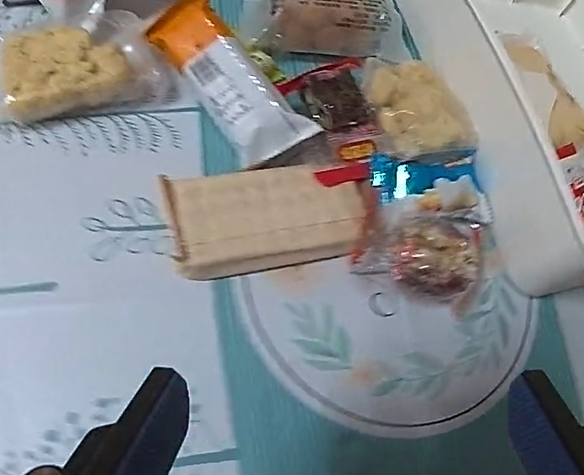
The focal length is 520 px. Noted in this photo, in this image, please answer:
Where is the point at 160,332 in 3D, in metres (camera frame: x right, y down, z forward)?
(-0.070, 0.050, 0.268)

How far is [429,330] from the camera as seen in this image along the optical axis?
0.997 ft

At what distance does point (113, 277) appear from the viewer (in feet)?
0.899

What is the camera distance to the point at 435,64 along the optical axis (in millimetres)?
369

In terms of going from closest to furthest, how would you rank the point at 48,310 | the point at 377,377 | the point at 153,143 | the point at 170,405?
the point at 170,405
the point at 48,310
the point at 377,377
the point at 153,143

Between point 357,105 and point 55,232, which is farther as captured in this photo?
point 357,105

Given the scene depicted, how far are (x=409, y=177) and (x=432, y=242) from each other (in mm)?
48

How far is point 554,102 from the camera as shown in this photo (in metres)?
0.369

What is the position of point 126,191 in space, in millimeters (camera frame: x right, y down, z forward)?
(-98, -27, 295)

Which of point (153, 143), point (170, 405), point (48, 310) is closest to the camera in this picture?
point (170, 405)

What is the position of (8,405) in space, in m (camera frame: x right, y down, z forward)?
(-0.150, 0.086, 0.232)

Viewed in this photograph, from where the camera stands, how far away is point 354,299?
30.1 centimetres

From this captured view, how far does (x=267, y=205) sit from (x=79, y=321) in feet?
0.402

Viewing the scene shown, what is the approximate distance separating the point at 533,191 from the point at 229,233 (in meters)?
0.180

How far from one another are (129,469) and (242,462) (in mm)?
183

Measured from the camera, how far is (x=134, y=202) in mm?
294

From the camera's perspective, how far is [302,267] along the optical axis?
0.989 ft

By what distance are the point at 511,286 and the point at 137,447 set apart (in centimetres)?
30.0

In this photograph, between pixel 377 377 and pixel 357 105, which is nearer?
pixel 377 377

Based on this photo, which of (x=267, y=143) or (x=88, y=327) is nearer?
(x=88, y=327)

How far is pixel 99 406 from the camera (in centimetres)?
24.5

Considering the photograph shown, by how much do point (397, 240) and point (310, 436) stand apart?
12.2 centimetres

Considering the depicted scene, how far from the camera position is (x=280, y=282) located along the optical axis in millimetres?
295
